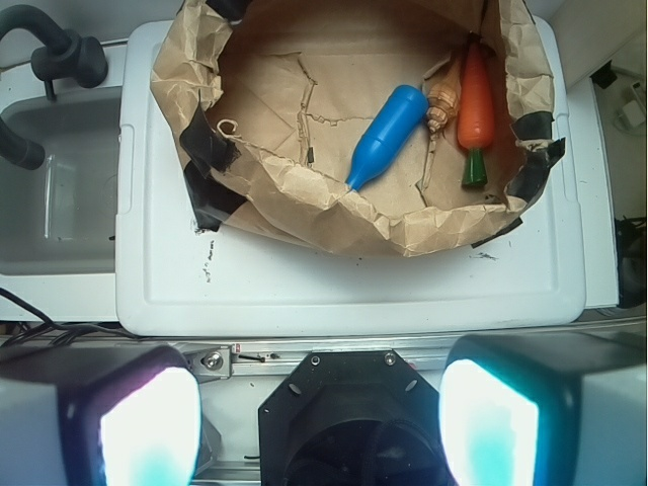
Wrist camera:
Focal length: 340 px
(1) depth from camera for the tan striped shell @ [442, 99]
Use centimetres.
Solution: 26.6 centimetres
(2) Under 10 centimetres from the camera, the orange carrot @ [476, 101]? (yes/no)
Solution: no
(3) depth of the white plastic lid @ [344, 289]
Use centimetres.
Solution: 27.8 centimetres
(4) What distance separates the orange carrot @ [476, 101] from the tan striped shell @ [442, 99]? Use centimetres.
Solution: 3.1 centimetres
